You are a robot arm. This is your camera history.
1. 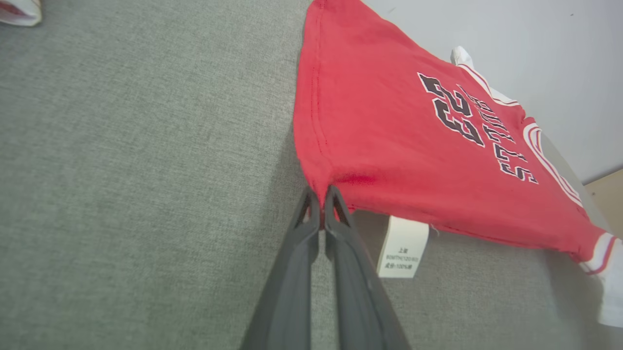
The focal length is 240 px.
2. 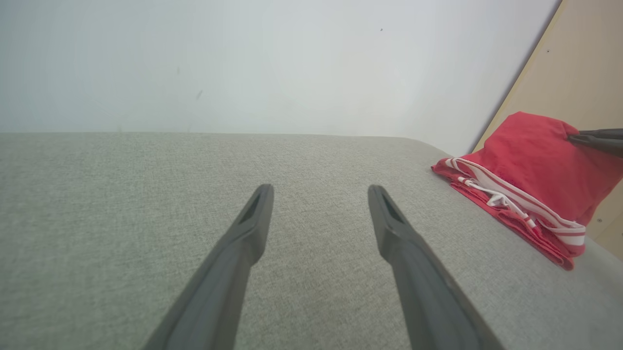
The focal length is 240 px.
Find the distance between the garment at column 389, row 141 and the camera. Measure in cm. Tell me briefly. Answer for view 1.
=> 17.1 cm or so.
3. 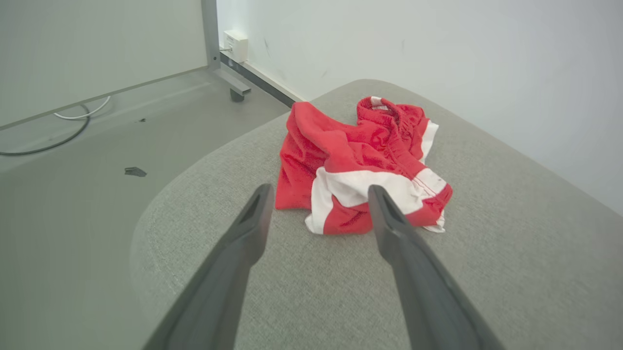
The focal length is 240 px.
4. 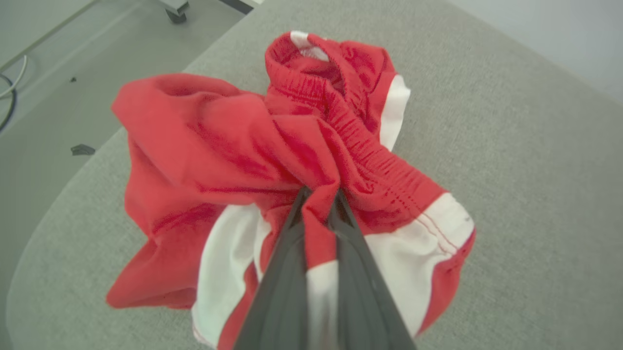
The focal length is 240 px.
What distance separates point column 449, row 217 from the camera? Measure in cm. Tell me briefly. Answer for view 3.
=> It's 23.5 cm away.
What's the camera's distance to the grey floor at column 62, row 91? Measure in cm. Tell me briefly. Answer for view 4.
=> I'd say 56.2 cm.
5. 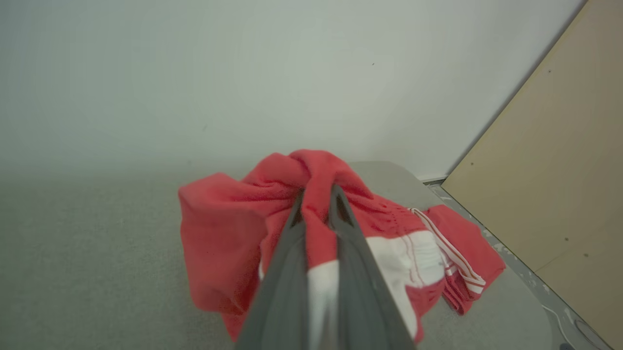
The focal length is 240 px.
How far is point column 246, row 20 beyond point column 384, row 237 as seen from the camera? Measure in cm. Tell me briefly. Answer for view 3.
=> The gap is 73.3 cm.
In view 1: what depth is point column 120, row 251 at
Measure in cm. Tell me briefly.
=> The depth is 9.3 cm.
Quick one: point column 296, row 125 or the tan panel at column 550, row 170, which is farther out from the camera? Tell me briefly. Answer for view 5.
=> The tan panel at column 550, row 170 is further away.
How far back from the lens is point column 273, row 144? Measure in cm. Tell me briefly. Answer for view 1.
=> 14.0 cm.
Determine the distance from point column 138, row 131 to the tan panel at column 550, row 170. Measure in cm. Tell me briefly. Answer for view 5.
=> Roughly 134.1 cm.
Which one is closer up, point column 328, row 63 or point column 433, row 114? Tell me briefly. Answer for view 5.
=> Point column 328, row 63 is closest.
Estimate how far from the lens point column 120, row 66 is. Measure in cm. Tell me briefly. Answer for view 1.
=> About 12.4 cm from the camera.
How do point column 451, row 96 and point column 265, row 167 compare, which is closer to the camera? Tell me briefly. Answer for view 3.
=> Point column 265, row 167, it seems.
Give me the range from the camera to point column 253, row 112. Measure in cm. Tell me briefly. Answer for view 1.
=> It's roughly 14.5 cm from the lens.
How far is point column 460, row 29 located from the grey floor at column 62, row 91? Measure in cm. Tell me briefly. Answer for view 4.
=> Around 84.5 cm, point to point.
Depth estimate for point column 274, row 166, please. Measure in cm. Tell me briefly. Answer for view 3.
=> I'd say 25.8 cm.
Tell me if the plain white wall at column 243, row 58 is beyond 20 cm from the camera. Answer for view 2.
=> yes
